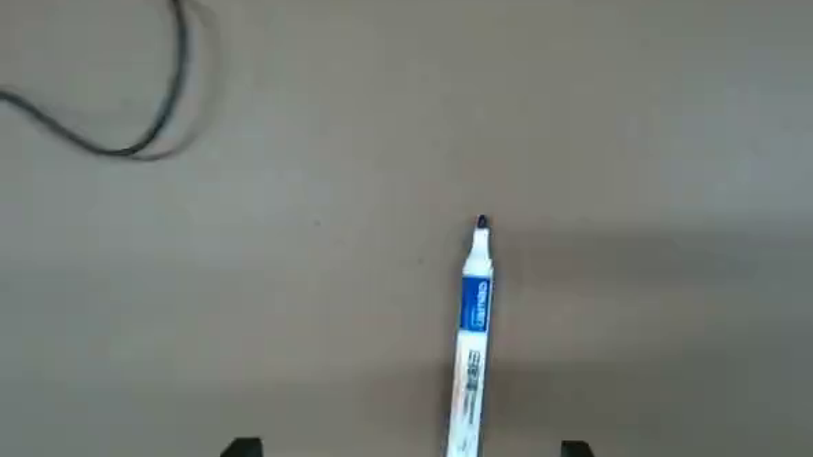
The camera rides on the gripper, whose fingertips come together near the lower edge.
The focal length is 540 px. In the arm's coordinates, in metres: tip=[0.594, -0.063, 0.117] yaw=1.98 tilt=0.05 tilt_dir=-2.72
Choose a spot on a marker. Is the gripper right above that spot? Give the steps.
Marker: at (468, 354)
Going straight down, the gripper lands at: (430, 357)
Error right in the picture ≈ 0.019 m
Error up in the picture ≈ 0.005 m
Picture right, in the arm's axes = (cos(yaw), sin(yaw)) = (cos(1.98), sin(1.98)) = (-0.398, 0.917)
Picture up, in the arm's axes = (-sin(yaw), cos(yaw)) = (-0.917, -0.398)
Move = error right × picture right + error up × picture up = 0.019 × (-0.398, 0.917) + 0.005 × (-0.917, -0.398) = (-0.012, 0.015) m
New position = tip + move = (0.594, -0.063) + (-0.012, 0.015) = (0.582, -0.048) m
Length of the move = √((-0.012)² + 0.015²) = 0.019 m
Lined up (within 0.02 m)? 0.019 < 0.02, so yes
